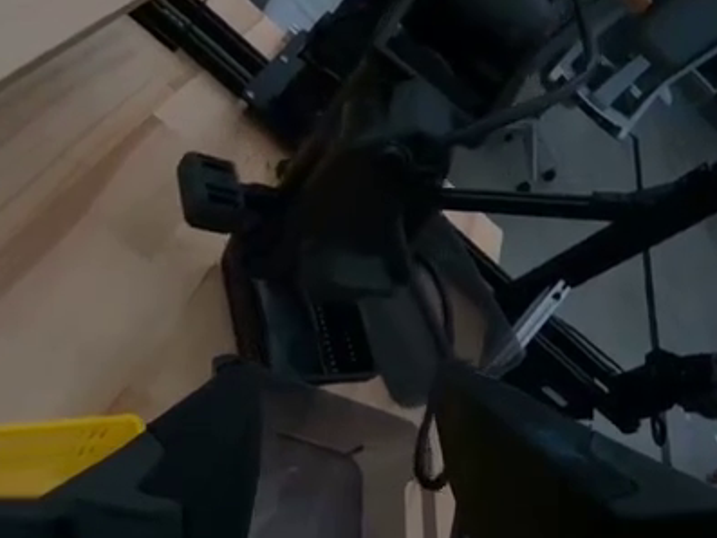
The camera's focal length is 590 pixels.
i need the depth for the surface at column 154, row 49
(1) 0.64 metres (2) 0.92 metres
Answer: (1)
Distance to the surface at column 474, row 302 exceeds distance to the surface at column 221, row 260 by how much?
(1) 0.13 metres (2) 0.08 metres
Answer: (1)
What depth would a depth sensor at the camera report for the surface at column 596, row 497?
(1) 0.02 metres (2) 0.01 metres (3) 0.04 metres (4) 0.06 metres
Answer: (4)
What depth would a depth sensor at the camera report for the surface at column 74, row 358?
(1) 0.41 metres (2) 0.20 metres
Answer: (1)
